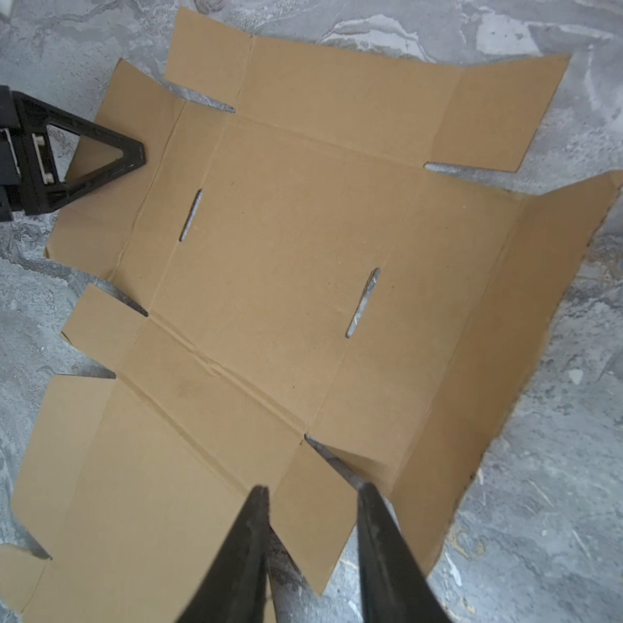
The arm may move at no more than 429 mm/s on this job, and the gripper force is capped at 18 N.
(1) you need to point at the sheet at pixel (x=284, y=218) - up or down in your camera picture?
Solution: Up
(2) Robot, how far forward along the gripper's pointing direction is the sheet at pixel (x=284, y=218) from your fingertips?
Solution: Approximately 16.1 cm
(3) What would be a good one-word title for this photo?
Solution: Unfolded
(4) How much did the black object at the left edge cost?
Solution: Can't tell from the photo.
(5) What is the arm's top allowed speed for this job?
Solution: 429 mm/s
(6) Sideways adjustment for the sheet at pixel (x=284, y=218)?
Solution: 1.5 cm to the left
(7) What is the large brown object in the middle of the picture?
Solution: It is a cardboard box that has been opened out flat.
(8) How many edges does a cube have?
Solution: A cube has twelve edges.
